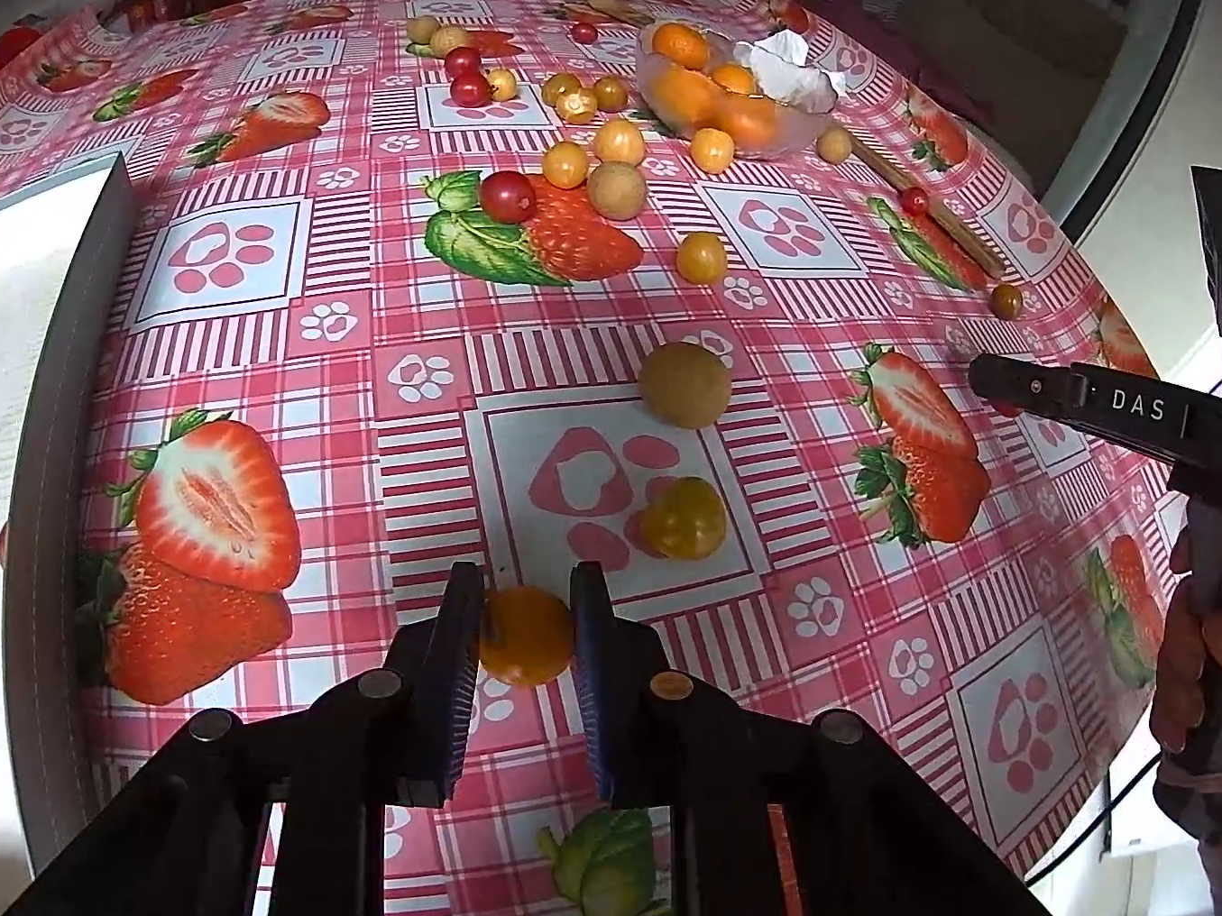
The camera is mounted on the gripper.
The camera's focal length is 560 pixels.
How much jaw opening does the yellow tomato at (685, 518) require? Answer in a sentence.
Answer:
That'd be about 2.3 centimeters.
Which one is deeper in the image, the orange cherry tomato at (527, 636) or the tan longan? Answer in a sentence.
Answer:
The tan longan is the farther one.
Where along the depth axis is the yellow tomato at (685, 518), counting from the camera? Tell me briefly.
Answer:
About 13.4 centimeters from the camera.
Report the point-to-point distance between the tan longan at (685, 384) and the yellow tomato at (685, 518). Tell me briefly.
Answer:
Estimated: 4.0 centimeters.
